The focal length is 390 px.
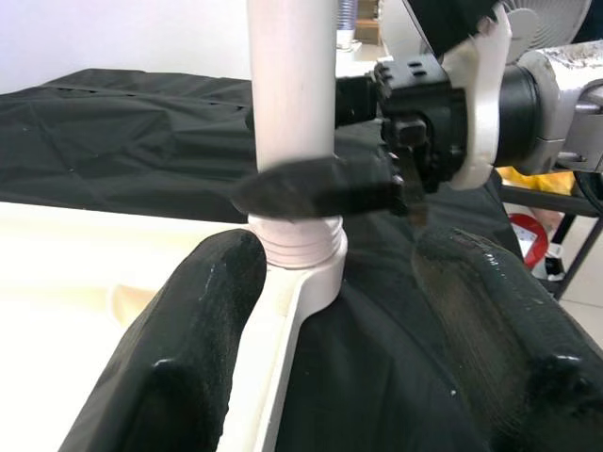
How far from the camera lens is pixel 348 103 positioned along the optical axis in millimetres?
202

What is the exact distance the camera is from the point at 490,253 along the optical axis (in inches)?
2.93

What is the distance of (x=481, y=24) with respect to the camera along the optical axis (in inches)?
5.52

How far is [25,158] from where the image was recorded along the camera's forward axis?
1.179ft

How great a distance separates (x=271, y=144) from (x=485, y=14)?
103mm

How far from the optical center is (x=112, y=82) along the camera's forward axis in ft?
1.687

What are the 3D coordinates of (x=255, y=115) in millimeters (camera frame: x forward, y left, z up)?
(191, 23, 55)

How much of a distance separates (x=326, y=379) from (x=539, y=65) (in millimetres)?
176

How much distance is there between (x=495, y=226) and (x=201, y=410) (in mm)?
299

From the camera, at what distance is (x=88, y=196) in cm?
31.6

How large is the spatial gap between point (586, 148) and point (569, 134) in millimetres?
10

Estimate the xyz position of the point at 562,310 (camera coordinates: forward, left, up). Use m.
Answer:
(0.063, -0.043, -0.014)

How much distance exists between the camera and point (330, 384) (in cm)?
18.9

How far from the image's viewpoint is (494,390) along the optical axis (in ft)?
0.209

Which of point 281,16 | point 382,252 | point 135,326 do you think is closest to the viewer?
point 135,326

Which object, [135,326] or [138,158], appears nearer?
[135,326]

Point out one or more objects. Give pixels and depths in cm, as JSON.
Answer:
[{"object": "threaded socket", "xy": [301, 246], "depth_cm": 20.3}]

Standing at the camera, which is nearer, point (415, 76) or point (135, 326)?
point (135, 326)
